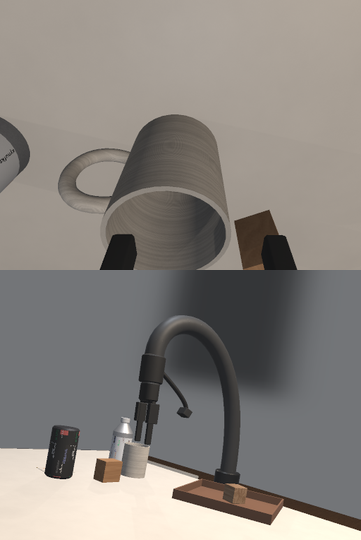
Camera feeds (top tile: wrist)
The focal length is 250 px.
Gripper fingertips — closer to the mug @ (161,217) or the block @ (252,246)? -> mug
